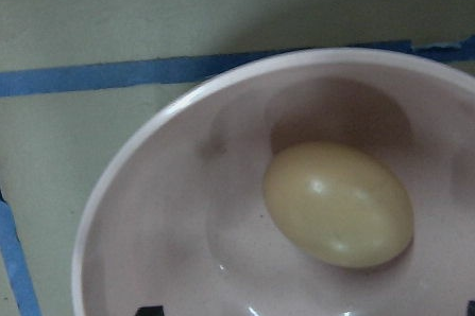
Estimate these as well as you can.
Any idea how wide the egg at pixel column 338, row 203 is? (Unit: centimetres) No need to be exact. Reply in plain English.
To fit around the egg at pixel column 338, row 203, the fingers should spread 6 cm.

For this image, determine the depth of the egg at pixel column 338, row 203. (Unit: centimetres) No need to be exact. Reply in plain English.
Along the camera's viewing axis, the egg at pixel column 338, row 203 is 17 cm out.

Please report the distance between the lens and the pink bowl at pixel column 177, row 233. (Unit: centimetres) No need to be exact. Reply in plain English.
The depth of the pink bowl at pixel column 177, row 233 is 19 cm.

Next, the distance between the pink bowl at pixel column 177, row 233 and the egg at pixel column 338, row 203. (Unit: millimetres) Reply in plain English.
The straight-line distance between the pink bowl at pixel column 177, row 233 and the egg at pixel column 338, row 203 is 65 mm.

